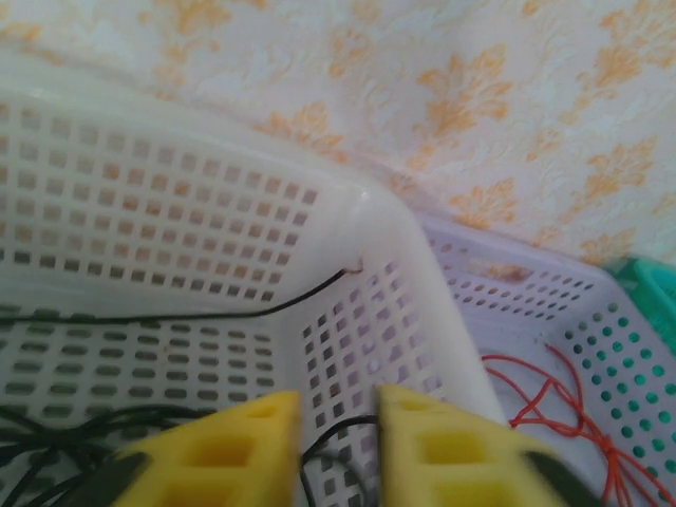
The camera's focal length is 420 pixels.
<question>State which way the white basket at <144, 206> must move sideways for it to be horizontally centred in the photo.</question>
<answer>right</answer>
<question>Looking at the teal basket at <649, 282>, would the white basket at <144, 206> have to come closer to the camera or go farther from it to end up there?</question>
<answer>farther</answer>
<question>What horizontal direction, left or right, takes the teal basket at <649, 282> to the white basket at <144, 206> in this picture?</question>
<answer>left</answer>
